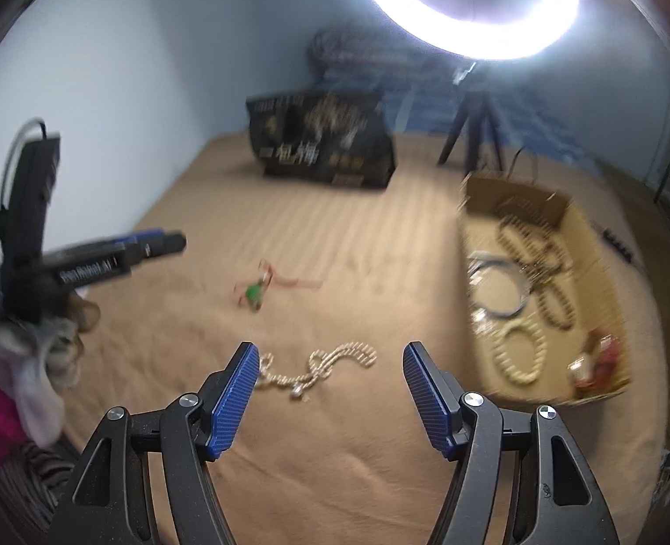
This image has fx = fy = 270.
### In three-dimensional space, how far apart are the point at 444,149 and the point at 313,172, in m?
0.220 metres.

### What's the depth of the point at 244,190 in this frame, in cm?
44.5 centimetres.

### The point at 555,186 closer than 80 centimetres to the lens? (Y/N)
Y.

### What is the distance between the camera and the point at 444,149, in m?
0.389 metres.

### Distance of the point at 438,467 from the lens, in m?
0.167 metres.

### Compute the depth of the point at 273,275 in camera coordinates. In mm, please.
315 millimetres.

